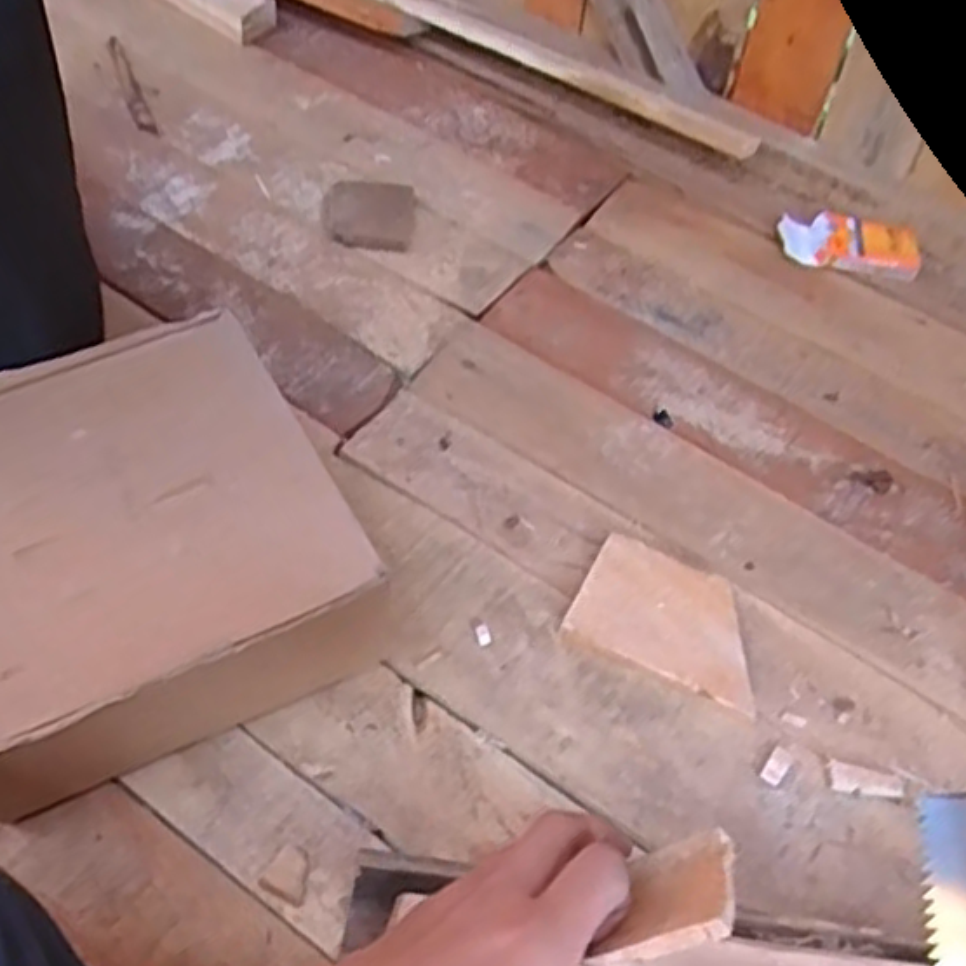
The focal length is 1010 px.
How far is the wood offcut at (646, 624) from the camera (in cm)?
70.1
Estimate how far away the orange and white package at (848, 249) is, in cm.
93.7
